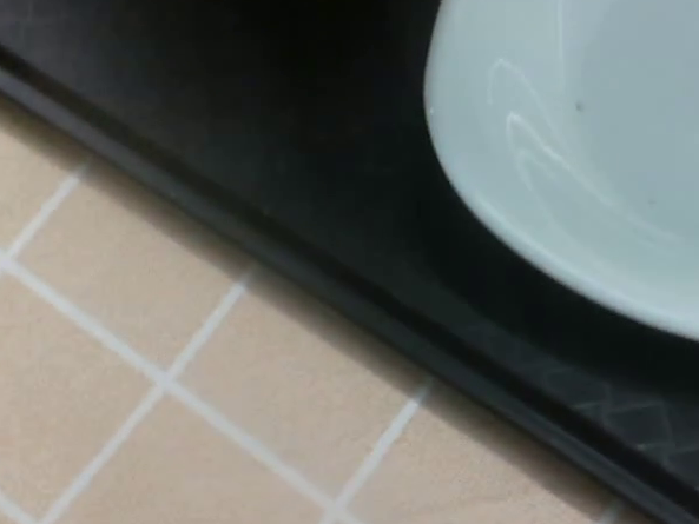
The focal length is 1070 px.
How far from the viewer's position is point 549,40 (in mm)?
230

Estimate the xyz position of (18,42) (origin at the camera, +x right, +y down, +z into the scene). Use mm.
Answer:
(-77, -52, 265)

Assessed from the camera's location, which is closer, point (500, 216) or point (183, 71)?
point (500, 216)

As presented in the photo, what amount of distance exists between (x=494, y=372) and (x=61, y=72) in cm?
12.3

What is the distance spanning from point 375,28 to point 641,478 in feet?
0.391

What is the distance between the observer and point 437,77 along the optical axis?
216 mm

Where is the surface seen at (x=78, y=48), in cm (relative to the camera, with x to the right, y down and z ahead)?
(-6.3, -5.0, 26.3)

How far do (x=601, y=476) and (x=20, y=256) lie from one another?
0.138 m

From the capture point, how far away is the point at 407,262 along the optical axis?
9.22 inches

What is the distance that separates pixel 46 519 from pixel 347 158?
0.099 metres

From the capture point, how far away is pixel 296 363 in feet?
0.774

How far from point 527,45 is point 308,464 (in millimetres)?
101

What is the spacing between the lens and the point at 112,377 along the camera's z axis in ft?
0.795

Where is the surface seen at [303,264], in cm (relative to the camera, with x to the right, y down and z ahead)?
(-1.0, 0.0, 23.2)

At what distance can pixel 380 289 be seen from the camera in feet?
0.764

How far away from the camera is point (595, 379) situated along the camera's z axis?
0.218 m

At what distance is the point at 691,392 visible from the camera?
0.703 feet

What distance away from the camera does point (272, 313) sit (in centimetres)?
24.0

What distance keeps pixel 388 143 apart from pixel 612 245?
6.1 cm

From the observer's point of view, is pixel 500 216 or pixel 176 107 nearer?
pixel 500 216
